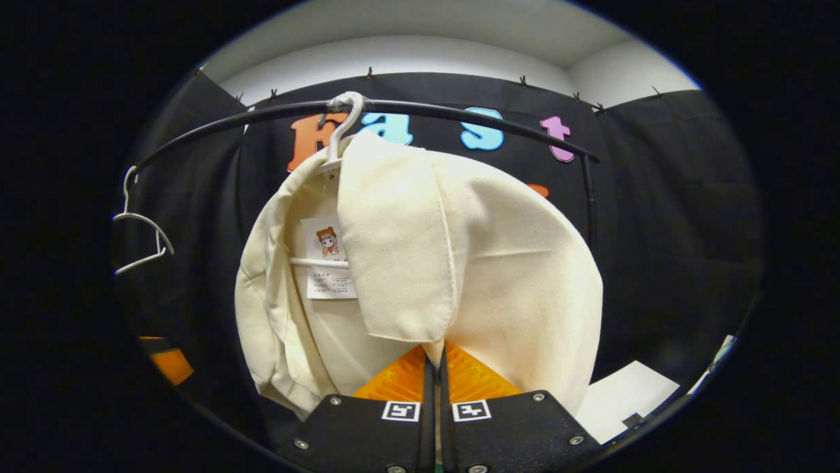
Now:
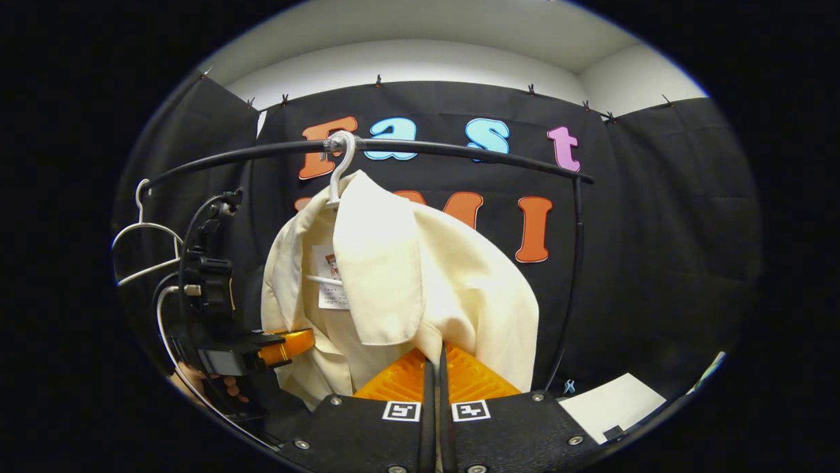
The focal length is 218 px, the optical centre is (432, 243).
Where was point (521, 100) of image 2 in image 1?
[513, 91]
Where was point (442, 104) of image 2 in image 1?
[435, 94]
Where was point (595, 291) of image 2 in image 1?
hidden
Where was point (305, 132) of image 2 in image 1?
[294, 125]
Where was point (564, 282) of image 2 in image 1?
hidden
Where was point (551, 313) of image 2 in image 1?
hidden
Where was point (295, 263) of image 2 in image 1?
[281, 238]
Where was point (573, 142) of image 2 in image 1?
[566, 131]
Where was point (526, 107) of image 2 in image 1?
[518, 97]
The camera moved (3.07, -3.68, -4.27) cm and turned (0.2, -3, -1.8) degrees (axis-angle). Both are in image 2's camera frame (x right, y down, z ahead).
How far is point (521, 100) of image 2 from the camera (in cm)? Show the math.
In image 1: (513, 91)
Lens distortion: too large to triangulate
Depth ≈ 84.6 cm
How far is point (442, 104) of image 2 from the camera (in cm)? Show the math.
In image 1: (435, 94)
Lens distortion: too large to triangulate
Depth ≈ 83.1 cm
